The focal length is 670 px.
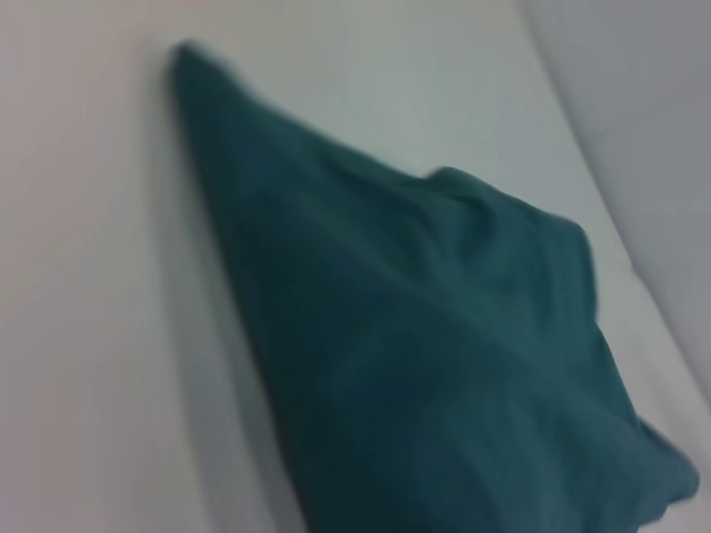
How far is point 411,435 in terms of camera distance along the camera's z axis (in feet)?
0.723

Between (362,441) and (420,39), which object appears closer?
(362,441)

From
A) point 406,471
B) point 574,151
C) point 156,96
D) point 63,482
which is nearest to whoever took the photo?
point 63,482

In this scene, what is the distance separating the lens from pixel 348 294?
0.781 ft

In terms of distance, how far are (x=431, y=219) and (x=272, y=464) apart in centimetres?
13.0

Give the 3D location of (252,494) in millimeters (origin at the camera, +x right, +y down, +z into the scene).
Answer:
(-30, 72, 217)

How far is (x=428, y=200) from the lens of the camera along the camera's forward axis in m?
0.311

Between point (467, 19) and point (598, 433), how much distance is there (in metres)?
0.557

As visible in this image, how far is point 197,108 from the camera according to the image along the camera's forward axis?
271 millimetres

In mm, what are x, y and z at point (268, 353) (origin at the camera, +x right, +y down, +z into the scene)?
(-29, 30, 243)

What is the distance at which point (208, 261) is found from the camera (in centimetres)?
25.3

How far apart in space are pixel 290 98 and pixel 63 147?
0.154 m

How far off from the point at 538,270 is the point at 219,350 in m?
0.187

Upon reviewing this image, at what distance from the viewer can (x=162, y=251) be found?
0.237 meters

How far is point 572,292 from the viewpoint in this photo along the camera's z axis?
0.372m

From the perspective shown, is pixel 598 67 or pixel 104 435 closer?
pixel 104 435

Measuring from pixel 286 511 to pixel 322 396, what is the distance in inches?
1.52

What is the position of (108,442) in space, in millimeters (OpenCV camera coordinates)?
(-67, 48, 190)

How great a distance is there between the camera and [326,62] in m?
0.409

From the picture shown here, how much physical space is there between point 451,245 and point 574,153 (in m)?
0.599

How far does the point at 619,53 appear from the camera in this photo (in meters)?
0.856

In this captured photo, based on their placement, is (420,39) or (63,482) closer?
(63,482)

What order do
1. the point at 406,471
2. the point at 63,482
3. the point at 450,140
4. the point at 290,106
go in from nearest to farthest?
1. the point at 63,482
2. the point at 406,471
3. the point at 290,106
4. the point at 450,140
